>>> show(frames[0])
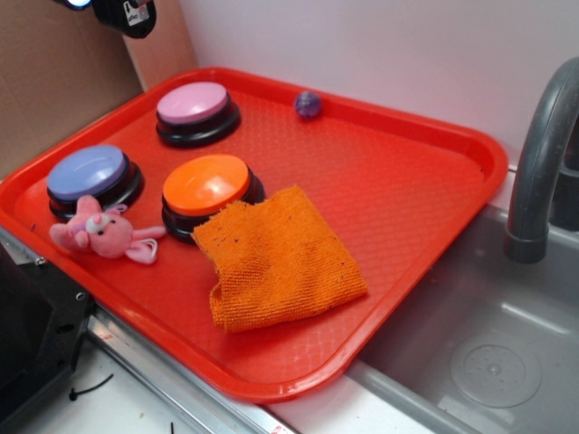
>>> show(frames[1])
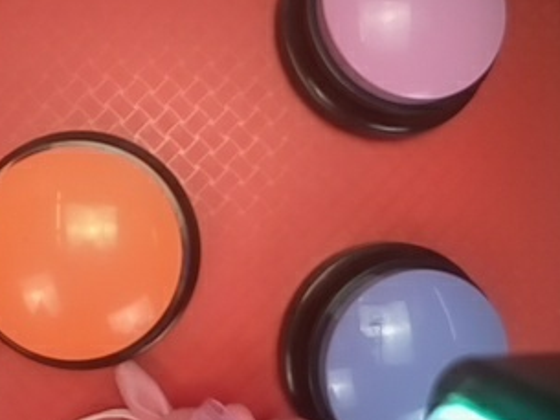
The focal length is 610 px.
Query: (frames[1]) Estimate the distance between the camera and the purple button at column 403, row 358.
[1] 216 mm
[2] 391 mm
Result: 1
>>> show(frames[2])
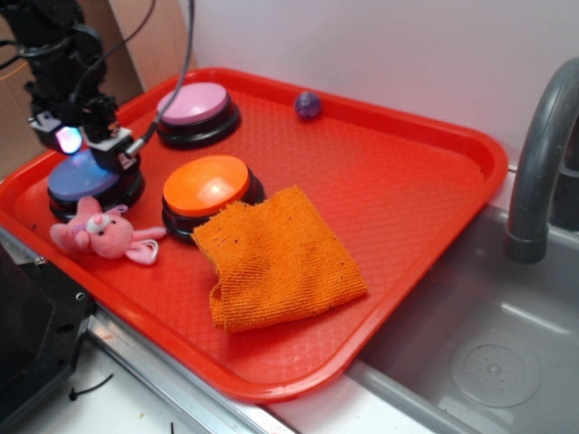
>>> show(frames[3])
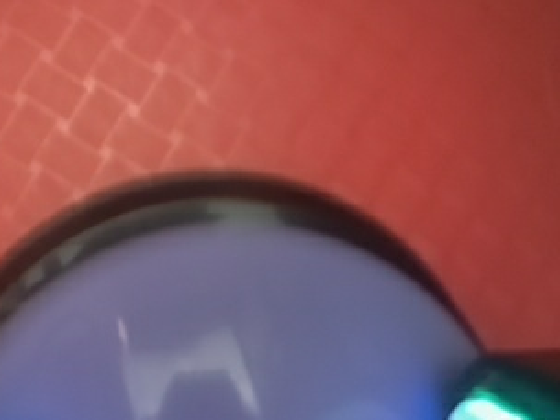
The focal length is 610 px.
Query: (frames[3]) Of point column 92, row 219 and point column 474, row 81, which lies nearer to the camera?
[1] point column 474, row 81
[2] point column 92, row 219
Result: 2
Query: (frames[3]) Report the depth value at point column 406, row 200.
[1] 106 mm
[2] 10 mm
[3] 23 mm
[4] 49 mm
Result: 1
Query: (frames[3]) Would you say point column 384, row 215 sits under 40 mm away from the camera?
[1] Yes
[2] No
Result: 2
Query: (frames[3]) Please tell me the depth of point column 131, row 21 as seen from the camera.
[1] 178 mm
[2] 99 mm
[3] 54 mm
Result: 2
